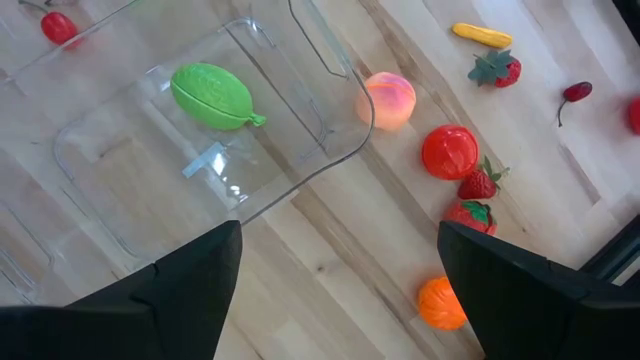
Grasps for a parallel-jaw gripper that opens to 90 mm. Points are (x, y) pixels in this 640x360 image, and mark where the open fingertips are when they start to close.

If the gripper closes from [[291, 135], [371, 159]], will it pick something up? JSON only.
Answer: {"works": false, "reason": "misses"}

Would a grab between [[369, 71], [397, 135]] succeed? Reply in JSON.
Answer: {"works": true}

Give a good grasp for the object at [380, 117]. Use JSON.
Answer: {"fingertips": [[363, 69], [397, 140]]}

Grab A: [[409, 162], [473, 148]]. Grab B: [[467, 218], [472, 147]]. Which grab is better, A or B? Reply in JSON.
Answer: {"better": "A", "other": "slips"}

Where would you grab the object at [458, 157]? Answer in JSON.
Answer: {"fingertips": [[441, 117], [442, 190]]}

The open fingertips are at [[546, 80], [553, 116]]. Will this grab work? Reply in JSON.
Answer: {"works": false, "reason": "misses"}

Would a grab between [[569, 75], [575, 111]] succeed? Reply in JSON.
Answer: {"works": true}

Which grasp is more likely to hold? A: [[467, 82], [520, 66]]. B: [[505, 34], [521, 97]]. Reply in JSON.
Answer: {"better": "A", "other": "slips"}

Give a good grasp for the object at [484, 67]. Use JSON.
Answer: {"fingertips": [[483, 40], [500, 105]]}

